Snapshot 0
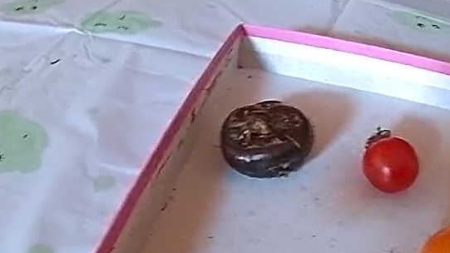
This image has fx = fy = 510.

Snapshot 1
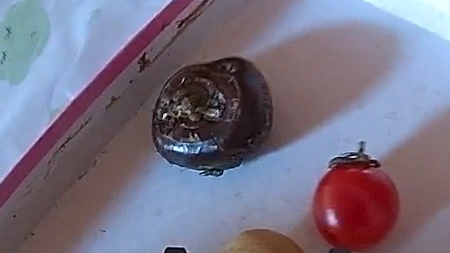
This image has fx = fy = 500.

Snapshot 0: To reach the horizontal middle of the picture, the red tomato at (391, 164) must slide left.
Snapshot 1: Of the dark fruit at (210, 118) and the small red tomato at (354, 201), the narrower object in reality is the small red tomato.
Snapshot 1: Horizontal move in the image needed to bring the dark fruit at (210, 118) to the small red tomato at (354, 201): right.
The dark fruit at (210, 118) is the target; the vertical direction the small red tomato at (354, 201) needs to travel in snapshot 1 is up.
